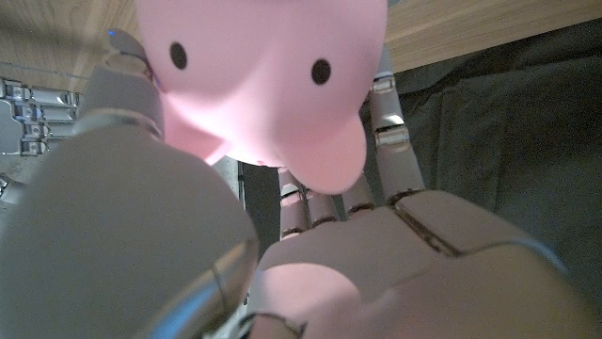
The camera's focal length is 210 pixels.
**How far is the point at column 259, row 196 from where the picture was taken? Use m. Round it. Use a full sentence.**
The camera is separated from the point at column 259, row 196 by 0.87 m.

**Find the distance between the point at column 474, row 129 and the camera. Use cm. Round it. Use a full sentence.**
In camera coordinates, the point at column 474, row 129 has a depth of 42 cm.

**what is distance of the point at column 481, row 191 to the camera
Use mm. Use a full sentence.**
From the viewpoint of this photo, the point at column 481, row 191 is 418 mm away.

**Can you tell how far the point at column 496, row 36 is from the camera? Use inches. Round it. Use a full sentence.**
Along the camera's viewing axis, the point at column 496, row 36 is 14 in out.

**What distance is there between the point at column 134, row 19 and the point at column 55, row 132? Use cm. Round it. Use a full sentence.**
distance from the point at column 134, row 19 to the point at column 55, row 132 is roughly 17 cm

